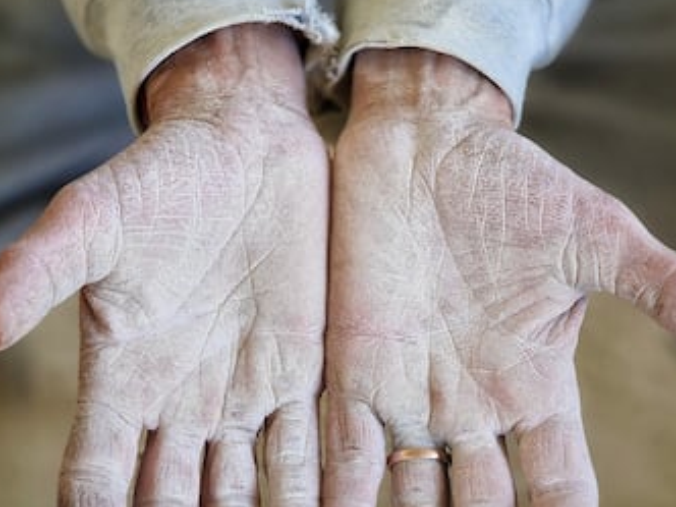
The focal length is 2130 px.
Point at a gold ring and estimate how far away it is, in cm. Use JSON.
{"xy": [420, 455], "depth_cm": 75.7}
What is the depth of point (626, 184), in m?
0.892
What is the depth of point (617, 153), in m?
0.893
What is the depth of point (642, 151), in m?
0.890
